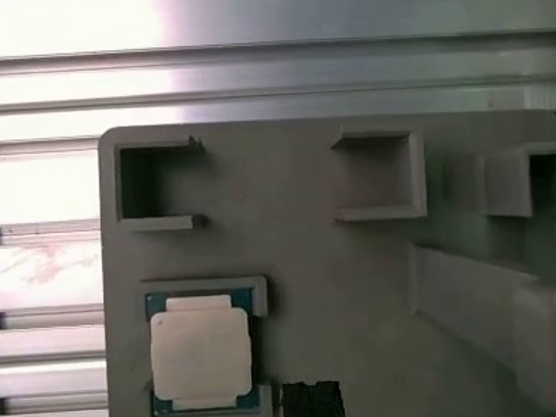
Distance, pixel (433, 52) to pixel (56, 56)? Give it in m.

Just about 0.181m.

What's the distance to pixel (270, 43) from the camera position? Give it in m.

0.271m or so.

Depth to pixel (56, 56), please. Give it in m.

It's 0.269m away.

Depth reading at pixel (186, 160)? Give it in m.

It's about 0.265m away.

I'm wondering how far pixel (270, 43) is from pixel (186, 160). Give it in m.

0.069m

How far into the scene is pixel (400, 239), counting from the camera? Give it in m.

About 0.267m.

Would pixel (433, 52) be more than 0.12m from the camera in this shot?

Yes.

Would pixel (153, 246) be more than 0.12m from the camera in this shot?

Yes.

